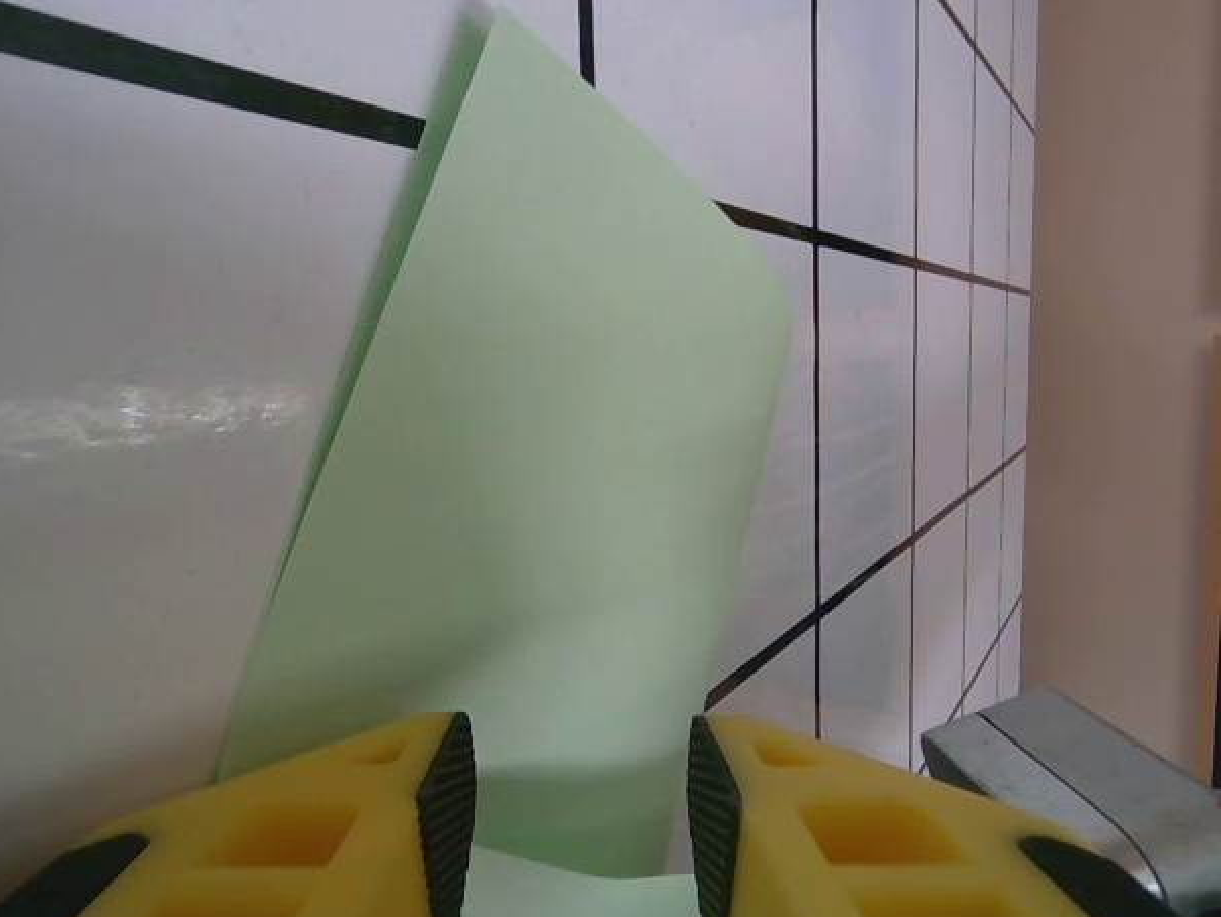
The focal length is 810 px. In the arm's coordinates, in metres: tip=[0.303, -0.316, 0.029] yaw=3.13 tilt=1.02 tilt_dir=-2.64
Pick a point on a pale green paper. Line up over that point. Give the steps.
Pale green paper: pixel (516, 554)
Where the gripper would land: (450, 712)
Error right in the picture: about 0.013 m
Error up in the picture: about 0.019 m
Picture right, in the arm's axes = (cos(yaw), sin(yaw)) = (cos(3.13), sin(3.13)) = (-1.000, 0.012)
Picture up, in the arm's axes = (-sin(yaw), cos(yaw)) = (-0.012, -1.000)
Move = error right * picture right + error up * picture up = 0.013 * (-1.000, 0.012) + 0.019 * (-0.012, -1.000) = (-0.013, -0.019) m
New position = tip + move = (0.303, -0.316) + (-0.013, -0.019) = (0.290, -0.335) m
Distance to move = sqrt((-0.013)^2 + (-0.019)^2) = 0.023 m
Lined up to begin with (within 0.02 m)? 0.023 >= 0.02, so no
